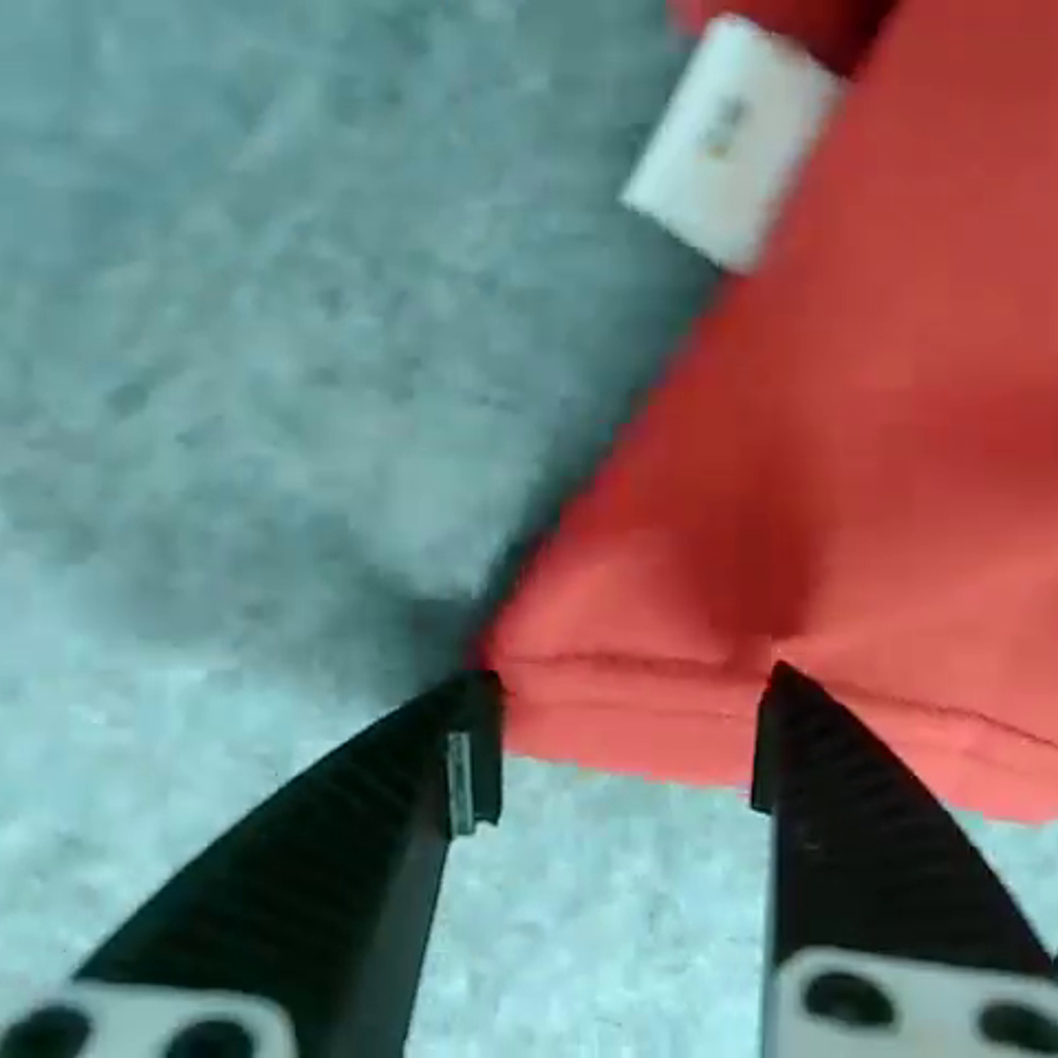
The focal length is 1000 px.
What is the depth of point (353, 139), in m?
0.085
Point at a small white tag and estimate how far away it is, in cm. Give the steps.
Position in the image: (728, 135)
Edge pixels: (665, 109), (794, 173)
Apparent span = √((794 − 665)² + (173 − 109)²) = 144 px
True span ≈ 1.4 cm
Depth = focal length × true span ÷ apparent span = 1000 × 1.4 ÷ 144 = 9.7 cm
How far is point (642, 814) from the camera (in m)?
0.143
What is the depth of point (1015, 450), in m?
0.113
